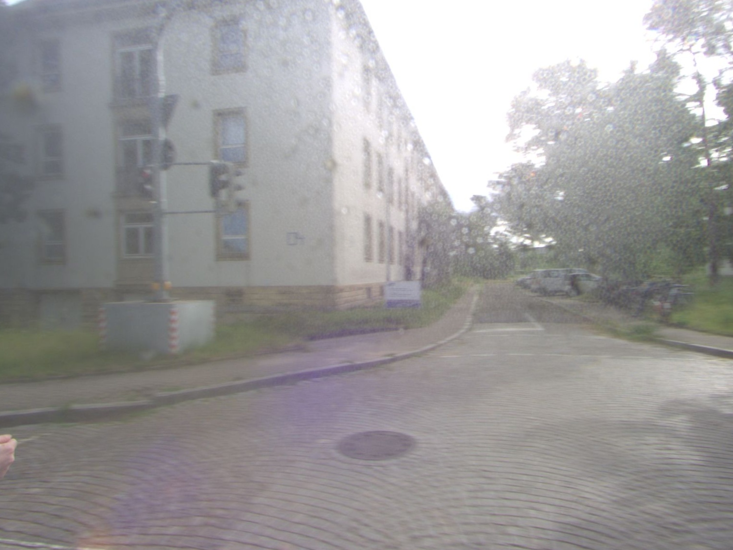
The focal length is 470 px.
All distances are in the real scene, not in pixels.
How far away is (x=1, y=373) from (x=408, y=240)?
2835cm

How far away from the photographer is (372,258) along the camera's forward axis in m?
23.3

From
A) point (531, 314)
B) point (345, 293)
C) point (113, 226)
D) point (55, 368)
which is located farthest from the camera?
point (113, 226)

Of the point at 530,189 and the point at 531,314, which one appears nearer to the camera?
the point at 531,314

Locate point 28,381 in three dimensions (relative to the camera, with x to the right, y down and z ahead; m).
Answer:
(-5.00, 1.52, 7.24)

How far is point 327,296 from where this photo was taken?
17920 mm

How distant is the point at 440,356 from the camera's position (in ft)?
31.2

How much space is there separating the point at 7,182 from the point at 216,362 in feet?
50.4

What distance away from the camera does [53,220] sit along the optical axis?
21656mm

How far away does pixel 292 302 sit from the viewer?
18005 millimetres

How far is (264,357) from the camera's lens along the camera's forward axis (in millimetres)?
8809

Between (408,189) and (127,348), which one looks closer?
(127,348)

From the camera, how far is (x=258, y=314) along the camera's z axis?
18.6m

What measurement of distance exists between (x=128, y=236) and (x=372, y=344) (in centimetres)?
1462

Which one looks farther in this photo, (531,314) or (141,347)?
(531,314)

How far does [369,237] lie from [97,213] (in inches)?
466

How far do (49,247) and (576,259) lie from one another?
25316mm

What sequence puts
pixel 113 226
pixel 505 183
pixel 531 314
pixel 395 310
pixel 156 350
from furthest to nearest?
pixel 505 183
pixel 113 226
pixel 531 314
pixel 395 310
pixel 156 350

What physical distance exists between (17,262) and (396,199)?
19662 mm

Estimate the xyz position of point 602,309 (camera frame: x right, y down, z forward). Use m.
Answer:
(9.98, 1.39, 19.59)

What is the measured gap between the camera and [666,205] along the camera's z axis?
2441 cm

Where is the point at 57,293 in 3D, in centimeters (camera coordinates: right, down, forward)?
(-1353, 80, 2142)

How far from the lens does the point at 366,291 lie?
2232 cm
